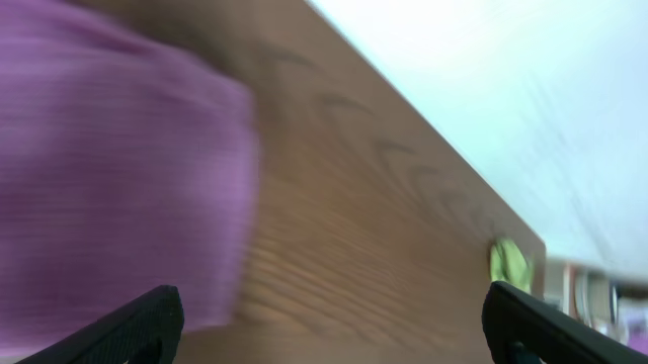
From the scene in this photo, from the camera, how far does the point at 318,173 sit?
37.5 centimetres

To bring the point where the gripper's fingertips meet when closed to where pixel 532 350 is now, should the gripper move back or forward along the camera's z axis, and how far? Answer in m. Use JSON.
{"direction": "back", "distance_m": 0.030}

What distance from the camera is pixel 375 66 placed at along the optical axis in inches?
18.36

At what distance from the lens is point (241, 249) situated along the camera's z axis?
0.303 meters

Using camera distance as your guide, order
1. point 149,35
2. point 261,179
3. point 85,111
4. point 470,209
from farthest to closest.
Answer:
point 470,209
point 261,179
point 149,35
point 85,111

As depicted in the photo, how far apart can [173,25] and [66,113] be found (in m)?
0.113

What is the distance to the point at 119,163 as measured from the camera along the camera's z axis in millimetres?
229

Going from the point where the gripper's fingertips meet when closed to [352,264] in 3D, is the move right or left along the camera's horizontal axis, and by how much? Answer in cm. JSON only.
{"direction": "right", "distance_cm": 3.4}

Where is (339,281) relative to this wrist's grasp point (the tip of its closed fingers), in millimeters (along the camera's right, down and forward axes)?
(17, 83, 294)

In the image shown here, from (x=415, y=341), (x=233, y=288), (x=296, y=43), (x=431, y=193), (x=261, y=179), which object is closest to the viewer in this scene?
(x=233, y=288)

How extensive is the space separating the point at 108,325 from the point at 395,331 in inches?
17.68

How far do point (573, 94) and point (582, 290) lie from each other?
1.115 meters

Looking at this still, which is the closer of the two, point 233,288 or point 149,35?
point 149,35

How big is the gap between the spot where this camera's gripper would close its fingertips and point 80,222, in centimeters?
19.6

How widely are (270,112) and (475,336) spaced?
591 millimetres

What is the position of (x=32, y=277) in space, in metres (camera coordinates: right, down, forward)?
(-0.174, 0.056, 0.193)

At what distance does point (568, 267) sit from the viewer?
123.6 centimetres

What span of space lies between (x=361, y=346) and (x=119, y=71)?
1.269 feet

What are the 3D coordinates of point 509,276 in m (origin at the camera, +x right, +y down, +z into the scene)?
(0.394, 0.202, 0.702)

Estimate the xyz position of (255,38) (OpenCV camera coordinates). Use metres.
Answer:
(-0.071, -0.144, 0.326)

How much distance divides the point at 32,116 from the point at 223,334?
0.214 meters

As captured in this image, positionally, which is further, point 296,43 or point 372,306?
point 372,306

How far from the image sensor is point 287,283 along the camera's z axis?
0.337 metres

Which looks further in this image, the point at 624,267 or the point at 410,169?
the point at 624,267

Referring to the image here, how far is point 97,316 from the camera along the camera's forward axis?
211 mm

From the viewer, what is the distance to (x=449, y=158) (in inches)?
23.69

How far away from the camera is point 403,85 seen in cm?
50.7
